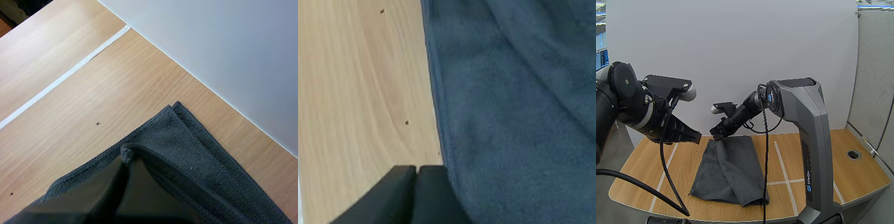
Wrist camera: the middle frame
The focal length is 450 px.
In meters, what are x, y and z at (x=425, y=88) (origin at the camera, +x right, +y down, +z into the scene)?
(-0.019, -0.022, 0.398)

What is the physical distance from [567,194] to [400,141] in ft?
0.467

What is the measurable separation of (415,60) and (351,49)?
0.065 meters

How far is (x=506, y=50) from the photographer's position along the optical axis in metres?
0.393

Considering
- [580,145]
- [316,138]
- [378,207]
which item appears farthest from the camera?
[316,138]

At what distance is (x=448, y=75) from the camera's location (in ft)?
1.291

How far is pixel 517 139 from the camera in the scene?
362 mm

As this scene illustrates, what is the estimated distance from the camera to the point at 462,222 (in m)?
0.088

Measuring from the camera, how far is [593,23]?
1.267ft

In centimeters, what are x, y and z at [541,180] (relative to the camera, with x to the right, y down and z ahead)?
(7.2, 5.2, 34.8)

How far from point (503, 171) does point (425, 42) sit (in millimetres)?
139

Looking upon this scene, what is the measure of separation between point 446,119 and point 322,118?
0.113 m

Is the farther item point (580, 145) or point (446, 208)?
point (580, 145)

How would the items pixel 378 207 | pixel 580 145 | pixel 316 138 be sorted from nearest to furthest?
pixel 378 207 → pixel 580 145 → pixel 316 138

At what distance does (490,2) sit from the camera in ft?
1.326

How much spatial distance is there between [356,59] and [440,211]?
1.139ft

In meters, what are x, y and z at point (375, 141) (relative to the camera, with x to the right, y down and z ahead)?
(-0.060, 0.024, 0.389)

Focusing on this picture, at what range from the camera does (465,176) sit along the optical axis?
0.359m

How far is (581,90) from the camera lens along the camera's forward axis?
34.5 cm

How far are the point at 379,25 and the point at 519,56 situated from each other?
0.140 m

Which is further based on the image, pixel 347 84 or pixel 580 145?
pixel 347 84

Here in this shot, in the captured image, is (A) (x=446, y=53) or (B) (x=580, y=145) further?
(A) (x=446, y=53)

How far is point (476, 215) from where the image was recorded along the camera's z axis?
1.143ft
